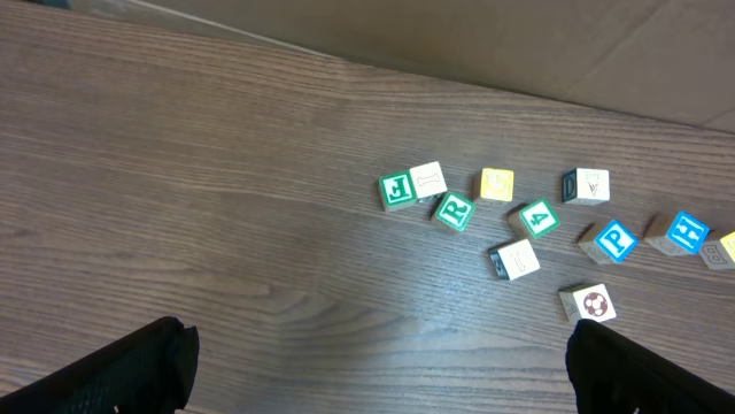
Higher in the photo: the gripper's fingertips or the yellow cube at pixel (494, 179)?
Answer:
the yellow cube at pixel (494, 179)
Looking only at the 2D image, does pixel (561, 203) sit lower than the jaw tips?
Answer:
no
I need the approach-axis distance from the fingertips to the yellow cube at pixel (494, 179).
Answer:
26.1 cm
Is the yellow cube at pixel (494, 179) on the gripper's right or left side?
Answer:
right
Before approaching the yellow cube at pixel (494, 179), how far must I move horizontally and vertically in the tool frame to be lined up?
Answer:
right by 12.0 cm, down by 6.1 cm
